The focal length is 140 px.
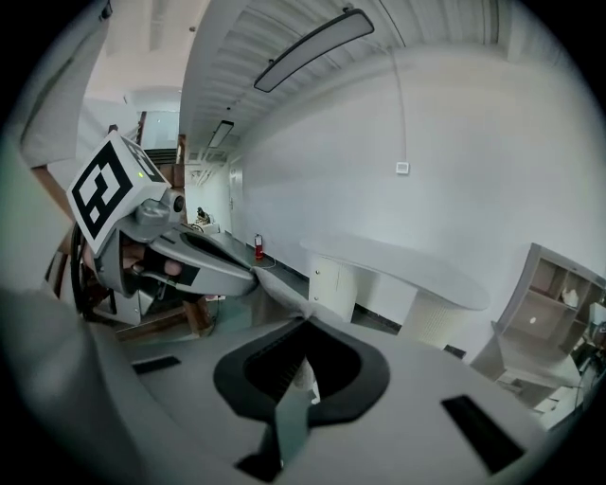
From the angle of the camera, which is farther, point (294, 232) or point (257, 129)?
point (257, 129)

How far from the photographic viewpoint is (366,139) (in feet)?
3.15

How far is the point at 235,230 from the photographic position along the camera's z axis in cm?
339.2

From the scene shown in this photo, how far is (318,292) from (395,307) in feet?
2.34

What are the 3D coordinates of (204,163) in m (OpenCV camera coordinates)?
(-2.825, -2.227, 3.152)

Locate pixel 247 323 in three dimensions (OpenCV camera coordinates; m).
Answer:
(-0.531, 0.723, 1.146)

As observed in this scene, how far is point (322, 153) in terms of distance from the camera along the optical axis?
128.3 cm

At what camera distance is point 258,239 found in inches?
91.99

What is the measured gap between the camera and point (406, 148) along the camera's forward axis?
30.66 inches

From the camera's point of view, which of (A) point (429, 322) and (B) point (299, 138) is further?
(B) point (299, 138)

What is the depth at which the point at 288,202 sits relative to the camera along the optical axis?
1.78 meters

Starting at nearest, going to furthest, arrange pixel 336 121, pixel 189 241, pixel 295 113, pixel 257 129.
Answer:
pixel 189 241 → pixel 336 121 → pixel 295 113 → pixel 257 129

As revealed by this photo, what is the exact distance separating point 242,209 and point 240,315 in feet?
7.36

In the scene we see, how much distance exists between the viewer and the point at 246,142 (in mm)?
2333

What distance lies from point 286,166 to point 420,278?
179.2 cm

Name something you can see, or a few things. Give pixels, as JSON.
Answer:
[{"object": "cloth", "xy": [276, 283]}]

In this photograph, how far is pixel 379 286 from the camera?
3.767 feet

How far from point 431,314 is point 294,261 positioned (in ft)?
5.33
